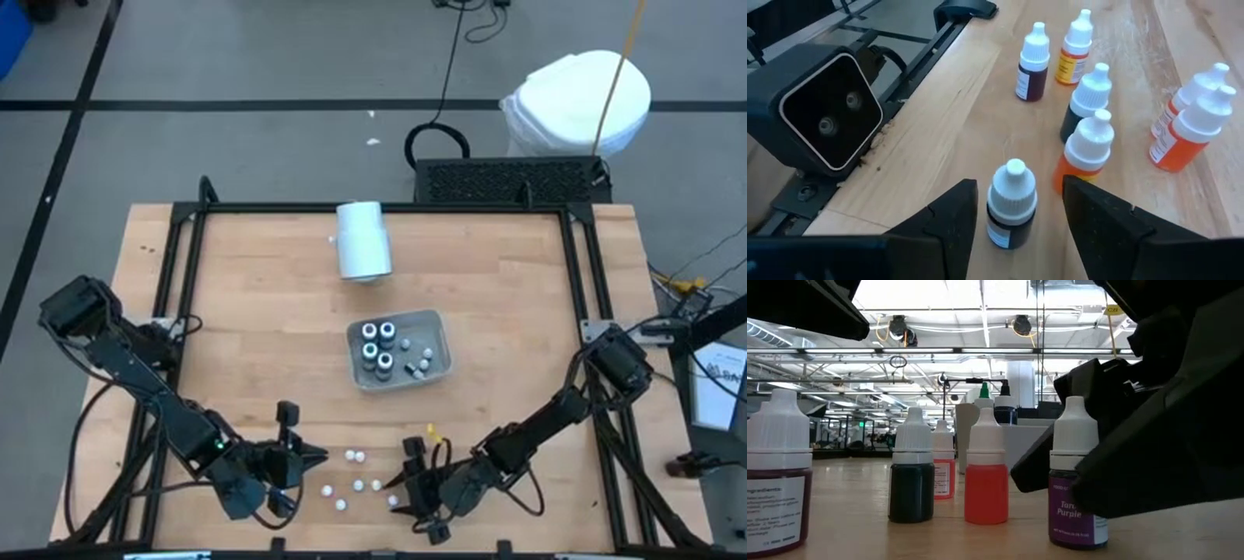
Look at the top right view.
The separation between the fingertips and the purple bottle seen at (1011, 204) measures 1.2 in.
